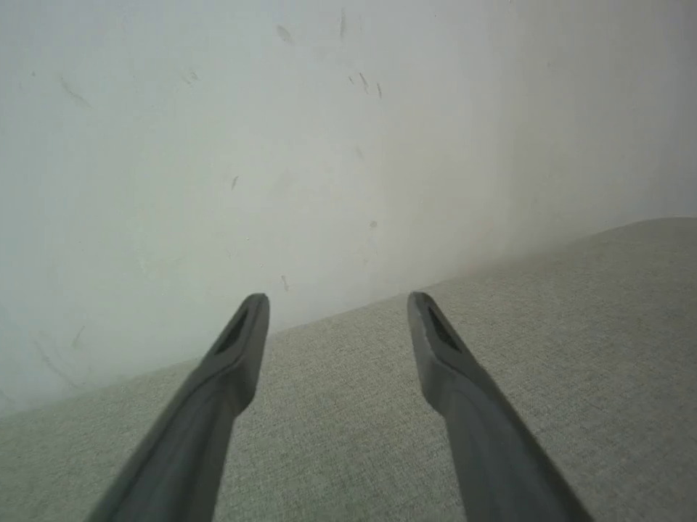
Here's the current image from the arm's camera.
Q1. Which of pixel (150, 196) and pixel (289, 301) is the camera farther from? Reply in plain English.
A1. Pixel (289, 301) sits farther back.

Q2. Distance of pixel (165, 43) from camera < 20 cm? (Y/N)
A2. N

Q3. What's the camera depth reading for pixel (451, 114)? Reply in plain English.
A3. It's about 45.1 cm away.

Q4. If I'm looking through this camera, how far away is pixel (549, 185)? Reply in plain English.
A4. Maybe 54.6 cm.

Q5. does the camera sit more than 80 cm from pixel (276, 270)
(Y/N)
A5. N

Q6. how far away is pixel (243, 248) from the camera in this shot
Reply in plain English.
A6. Looks like 41.2 cm.

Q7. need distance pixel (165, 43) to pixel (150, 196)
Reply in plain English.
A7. It's about 14.7 cm.

